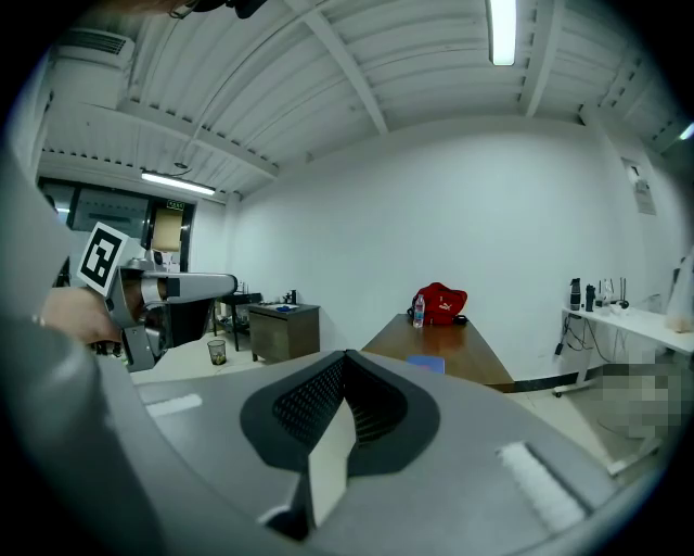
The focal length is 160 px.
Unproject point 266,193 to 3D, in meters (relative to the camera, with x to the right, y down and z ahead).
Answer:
(-1.385, -1.370, 2.446)

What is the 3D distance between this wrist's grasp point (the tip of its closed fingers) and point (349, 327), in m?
1.63

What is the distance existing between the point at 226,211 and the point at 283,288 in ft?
8.05

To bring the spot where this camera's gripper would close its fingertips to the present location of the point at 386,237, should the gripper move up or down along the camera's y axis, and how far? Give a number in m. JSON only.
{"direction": "up", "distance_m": 0.402}

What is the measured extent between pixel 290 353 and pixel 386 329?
1.02 m

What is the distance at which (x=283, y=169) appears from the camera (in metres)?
2.26

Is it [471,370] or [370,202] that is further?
[370,202]

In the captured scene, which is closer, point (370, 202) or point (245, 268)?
point (370, 202)

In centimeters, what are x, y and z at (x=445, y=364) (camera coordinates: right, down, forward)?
(36.5, 33.7, 52.1)

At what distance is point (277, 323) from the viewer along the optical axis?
1.54 m

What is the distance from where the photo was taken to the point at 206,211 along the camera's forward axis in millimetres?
2700

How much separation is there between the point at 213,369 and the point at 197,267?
7.326ft

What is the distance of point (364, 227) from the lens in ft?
5.20

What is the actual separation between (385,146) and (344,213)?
34.51 inches

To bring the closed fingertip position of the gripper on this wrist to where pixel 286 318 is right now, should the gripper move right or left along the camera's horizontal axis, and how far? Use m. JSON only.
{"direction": "left", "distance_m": 0.570}

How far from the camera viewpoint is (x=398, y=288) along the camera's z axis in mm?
1425

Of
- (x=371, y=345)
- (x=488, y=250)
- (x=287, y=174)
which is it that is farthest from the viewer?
(x=287, y=174)

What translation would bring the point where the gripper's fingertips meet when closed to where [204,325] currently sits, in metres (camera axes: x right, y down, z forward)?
(-0.179, 0.012, 0.061)

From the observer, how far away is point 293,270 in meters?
2.05

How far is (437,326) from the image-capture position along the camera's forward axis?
39.18 inches

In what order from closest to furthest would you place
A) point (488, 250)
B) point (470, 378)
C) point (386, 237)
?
point (470, 378) < point (488, 250) < point (386, 237)

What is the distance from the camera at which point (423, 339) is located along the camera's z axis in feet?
2.62

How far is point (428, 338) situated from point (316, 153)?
248.4 cm

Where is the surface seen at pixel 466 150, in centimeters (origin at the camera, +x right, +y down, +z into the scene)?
(109.2, -114.5, 109.5)

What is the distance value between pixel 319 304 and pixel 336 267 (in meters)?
0.48

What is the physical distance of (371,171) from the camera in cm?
155.1

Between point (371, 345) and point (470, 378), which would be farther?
point (371, 345)
